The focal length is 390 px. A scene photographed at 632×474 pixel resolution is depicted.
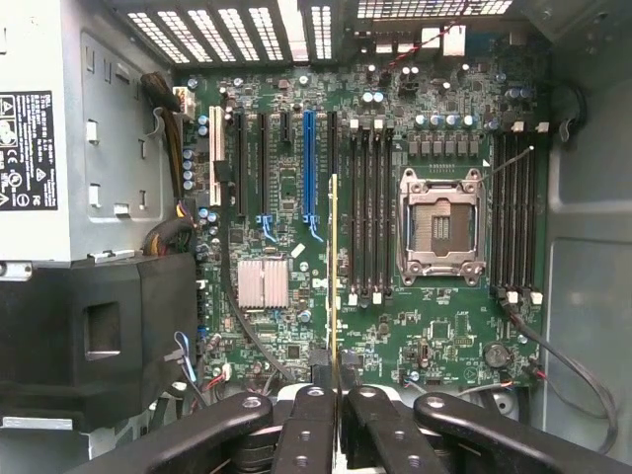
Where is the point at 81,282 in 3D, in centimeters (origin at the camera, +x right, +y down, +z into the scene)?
(-13.0, 2.3, 21.5)

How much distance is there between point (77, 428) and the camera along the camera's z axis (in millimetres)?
226

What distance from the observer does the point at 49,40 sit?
0.207 metres

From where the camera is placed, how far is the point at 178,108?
30.6 cm

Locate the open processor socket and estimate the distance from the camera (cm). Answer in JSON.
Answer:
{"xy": [439, 225], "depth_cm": 34.1}

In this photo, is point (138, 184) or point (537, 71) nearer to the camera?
point (138, 184)

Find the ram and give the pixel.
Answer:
(332,267)

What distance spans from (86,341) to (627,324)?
334 mm

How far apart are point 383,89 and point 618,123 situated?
0.174 meters

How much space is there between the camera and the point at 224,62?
336 millimetres

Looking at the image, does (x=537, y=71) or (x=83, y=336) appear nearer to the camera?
(x=83, y=336)

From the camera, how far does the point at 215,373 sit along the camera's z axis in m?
0.362

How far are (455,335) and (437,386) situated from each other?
50 millimetres

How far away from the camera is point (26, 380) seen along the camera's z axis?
0.216m

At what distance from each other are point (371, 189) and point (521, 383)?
222mm

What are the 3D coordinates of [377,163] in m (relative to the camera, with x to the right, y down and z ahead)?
(0.055, -0.069, 0.342)

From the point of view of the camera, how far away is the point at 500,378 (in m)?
0.350

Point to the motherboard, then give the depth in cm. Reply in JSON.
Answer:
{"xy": [286, 188], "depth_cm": 35.0}

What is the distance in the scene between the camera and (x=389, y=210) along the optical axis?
0.342 metres

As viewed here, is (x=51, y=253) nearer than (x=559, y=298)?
Yes
